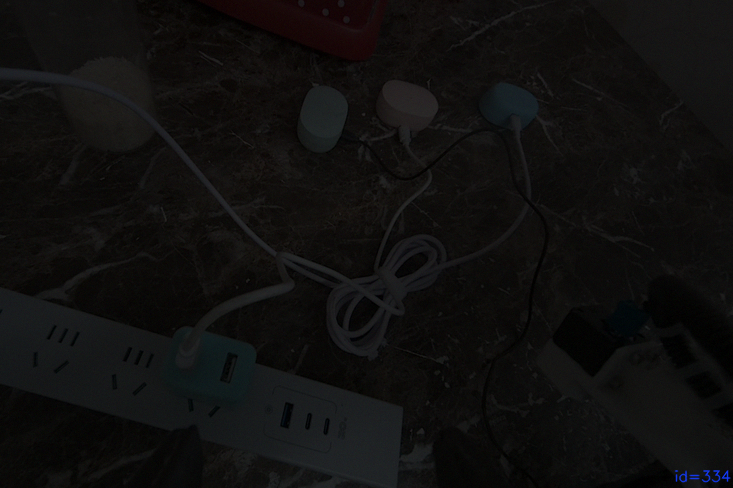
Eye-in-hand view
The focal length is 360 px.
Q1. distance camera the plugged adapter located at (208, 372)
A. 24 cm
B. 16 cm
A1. B. 16 cm

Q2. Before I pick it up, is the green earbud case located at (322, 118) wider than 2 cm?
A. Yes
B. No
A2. A. Yes

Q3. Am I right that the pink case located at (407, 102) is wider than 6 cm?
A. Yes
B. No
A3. B. No

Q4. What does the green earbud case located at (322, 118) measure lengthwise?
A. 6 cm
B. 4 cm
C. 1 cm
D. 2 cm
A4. A. 6 cm

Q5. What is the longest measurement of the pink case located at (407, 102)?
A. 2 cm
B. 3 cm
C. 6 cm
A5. C. 6 cm

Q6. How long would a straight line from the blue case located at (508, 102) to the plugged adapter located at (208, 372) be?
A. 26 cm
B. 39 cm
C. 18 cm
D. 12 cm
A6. B. 39 cm

